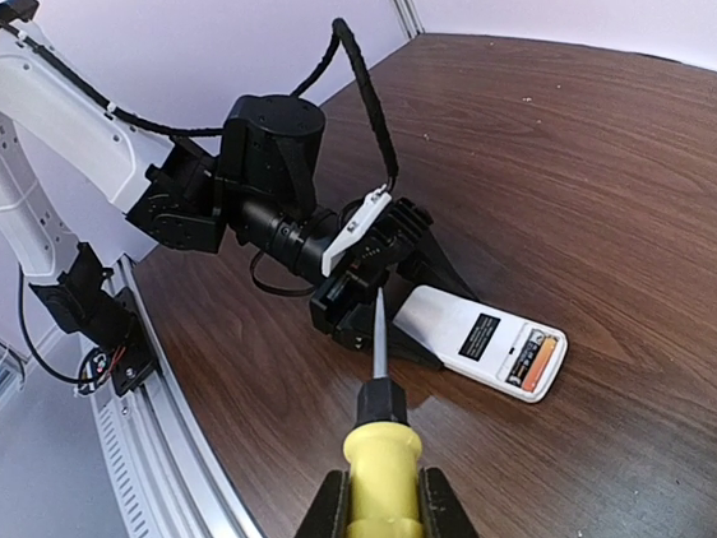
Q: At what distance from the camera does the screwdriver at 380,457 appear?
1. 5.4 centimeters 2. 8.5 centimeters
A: 2. 8.5 centimeters
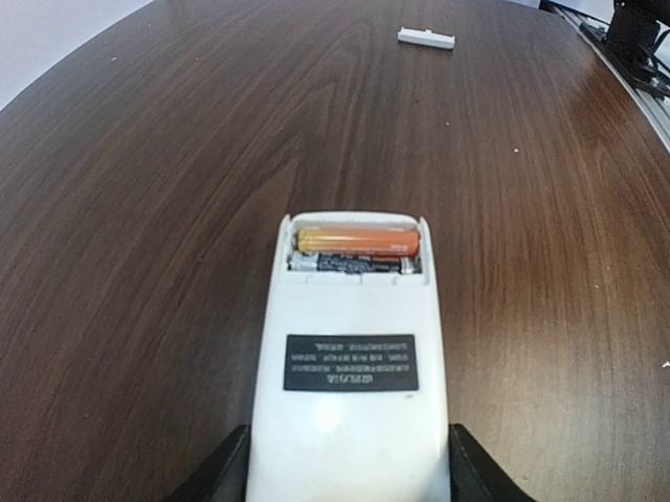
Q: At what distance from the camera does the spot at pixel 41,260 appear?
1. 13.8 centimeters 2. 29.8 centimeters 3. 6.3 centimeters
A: 1. 13.8 centimeters
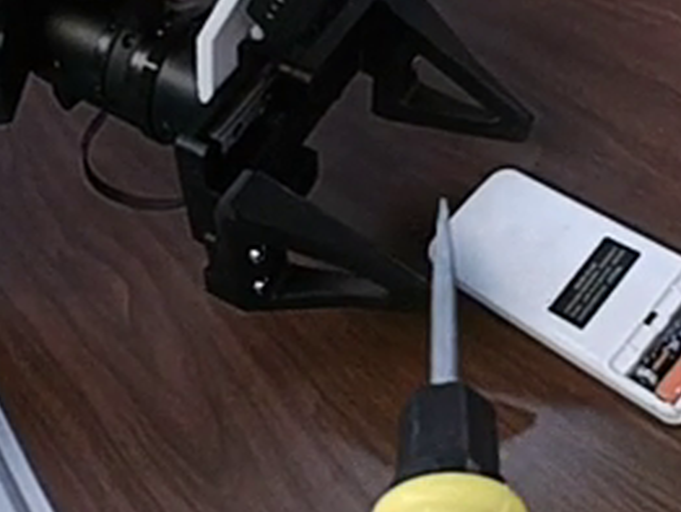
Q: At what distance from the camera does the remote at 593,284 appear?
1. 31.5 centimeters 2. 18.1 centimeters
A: 1. 31.5 centimeters
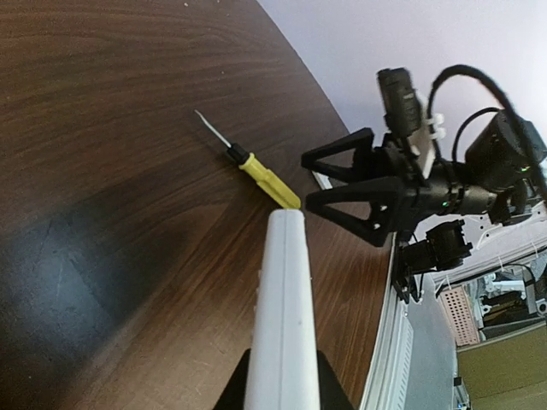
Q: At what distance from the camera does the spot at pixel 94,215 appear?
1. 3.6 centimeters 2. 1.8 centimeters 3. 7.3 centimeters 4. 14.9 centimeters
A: 4. 14.9 centimeters
